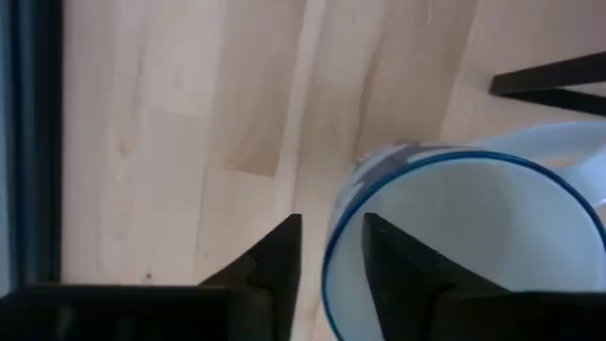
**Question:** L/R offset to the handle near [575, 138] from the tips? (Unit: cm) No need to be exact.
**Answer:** 15 centimetres right

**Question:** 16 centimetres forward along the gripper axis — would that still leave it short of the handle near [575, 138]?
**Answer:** No

